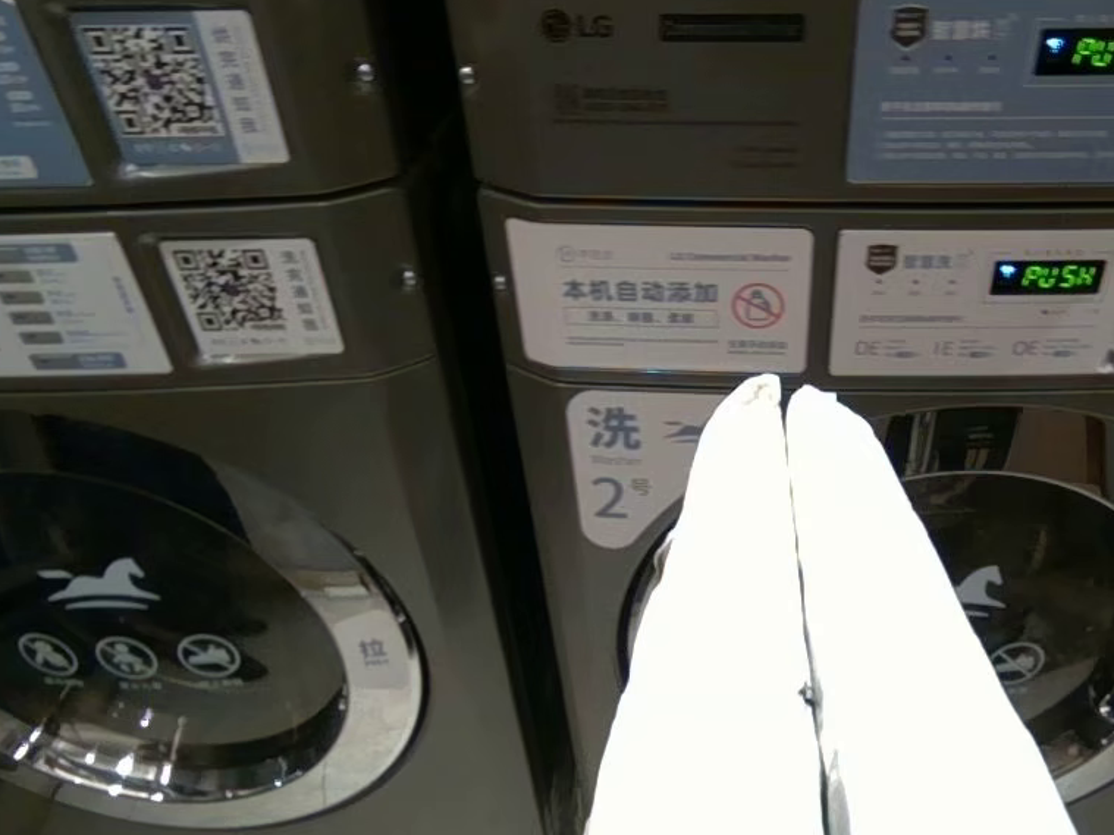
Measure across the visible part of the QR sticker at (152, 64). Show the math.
Physical size: about 6.1 cm
Edge pixels: (151, 24), (155, 137)
Apparent size = sqrt((155 - 151)^2 + (137 - 24)^2) = 113 px
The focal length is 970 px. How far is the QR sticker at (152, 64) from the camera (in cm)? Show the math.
Distance = focal length * physical size / apparent size = 970 * 6.1 / 113 = 52.4 cm
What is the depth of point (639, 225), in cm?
59.0
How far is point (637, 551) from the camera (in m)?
0.77
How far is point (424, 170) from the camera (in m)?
0.63
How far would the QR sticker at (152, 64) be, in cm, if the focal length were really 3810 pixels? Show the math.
Distance = focal length * physical size / apparent size = 3810 * 6.1 / 113 = 205.7 cm
